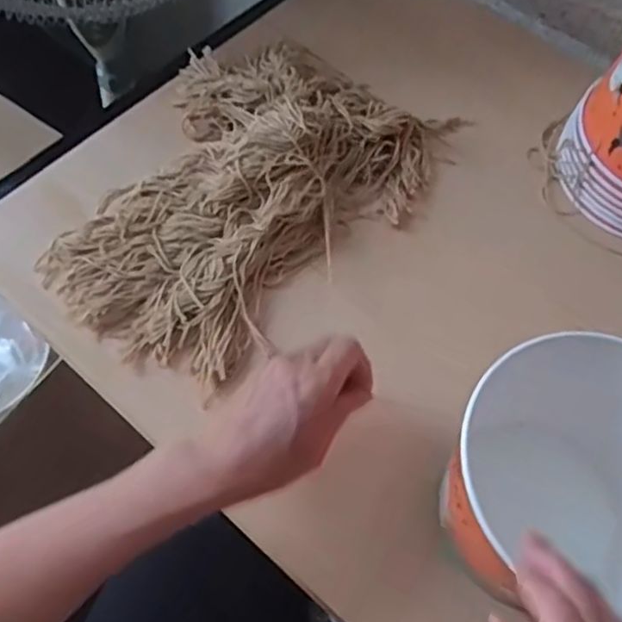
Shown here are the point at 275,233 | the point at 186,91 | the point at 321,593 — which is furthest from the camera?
the point at 186,91

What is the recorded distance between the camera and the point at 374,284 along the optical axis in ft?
1.91

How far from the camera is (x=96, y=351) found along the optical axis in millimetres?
530

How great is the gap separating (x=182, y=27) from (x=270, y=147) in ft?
1.75

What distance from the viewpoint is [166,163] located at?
59.2 cm

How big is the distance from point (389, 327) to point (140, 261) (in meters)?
0.22

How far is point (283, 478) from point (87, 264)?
0.846 ft

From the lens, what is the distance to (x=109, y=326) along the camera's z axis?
20.93 inches

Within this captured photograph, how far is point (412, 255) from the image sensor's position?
0.60 metres

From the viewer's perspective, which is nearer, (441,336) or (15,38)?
(441,336)

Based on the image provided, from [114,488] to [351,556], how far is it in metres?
0.21

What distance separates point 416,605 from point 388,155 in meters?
0.39

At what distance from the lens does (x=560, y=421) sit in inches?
18.18

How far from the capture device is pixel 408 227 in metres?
0.60

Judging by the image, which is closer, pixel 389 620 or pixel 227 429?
pixel 227 429

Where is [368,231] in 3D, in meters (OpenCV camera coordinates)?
(0.052, -0.072, 0.597)

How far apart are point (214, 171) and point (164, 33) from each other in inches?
20.33

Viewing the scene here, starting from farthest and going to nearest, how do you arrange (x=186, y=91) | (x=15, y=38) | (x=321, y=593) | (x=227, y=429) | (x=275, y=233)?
(x=15, y=38)
(x=186, y=91)
(x=275, y=233)
(x=321, y=593)
(x=227, y=429)

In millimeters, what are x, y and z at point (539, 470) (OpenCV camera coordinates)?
(164, 115, 476)

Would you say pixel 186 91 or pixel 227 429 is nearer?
pixel 227 429

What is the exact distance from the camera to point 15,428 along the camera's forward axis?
27.72 inches

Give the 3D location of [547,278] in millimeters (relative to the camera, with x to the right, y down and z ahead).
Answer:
(213, -29, 597)

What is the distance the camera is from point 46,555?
1.142 ft
